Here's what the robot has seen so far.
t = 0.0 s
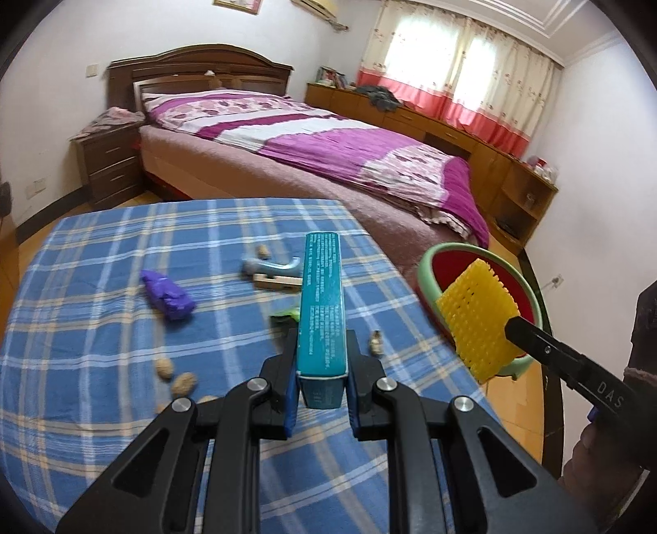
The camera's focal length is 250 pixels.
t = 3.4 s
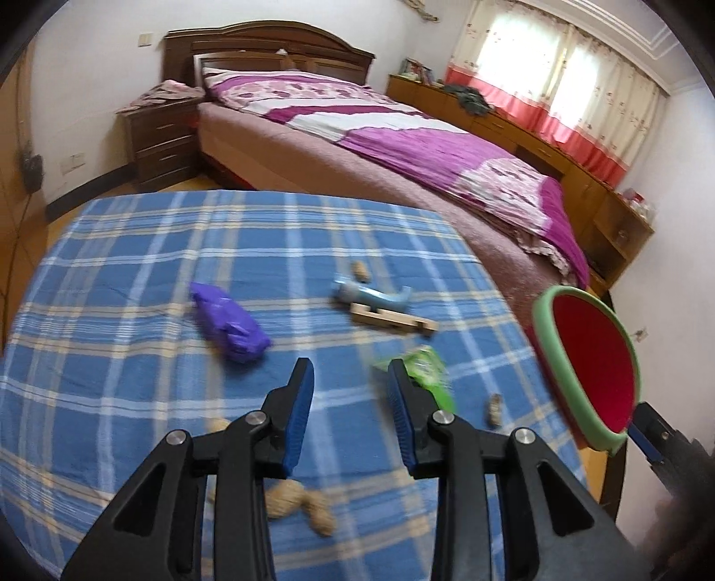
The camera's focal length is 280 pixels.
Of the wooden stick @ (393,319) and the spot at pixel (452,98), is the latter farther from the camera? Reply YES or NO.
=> YES
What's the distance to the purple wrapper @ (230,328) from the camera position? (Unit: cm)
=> 16.5
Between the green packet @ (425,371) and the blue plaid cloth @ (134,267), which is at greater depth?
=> blue plaid cloth
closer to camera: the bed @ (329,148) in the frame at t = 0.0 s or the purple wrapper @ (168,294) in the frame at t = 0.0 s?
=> purple wrapper
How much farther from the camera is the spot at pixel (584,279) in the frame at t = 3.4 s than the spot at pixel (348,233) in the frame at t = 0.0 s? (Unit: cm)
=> 15.4
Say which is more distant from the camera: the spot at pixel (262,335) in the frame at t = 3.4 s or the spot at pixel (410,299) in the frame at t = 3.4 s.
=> spot at pixel (410,299) in the frame at t = 3.4 s
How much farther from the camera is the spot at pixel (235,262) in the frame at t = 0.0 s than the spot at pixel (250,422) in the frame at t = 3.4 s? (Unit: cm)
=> 22.5
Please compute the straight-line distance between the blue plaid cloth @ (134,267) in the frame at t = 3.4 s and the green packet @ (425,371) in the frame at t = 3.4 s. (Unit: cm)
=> 27.3
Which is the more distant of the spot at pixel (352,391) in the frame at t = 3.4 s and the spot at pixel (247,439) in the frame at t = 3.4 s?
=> spot at pixel (352,391) in the frame at t = 3.4 s
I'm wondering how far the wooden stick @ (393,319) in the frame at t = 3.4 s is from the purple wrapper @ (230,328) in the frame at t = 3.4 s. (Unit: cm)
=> 13.0
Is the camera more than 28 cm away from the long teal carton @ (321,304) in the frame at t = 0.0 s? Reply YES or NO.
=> NO
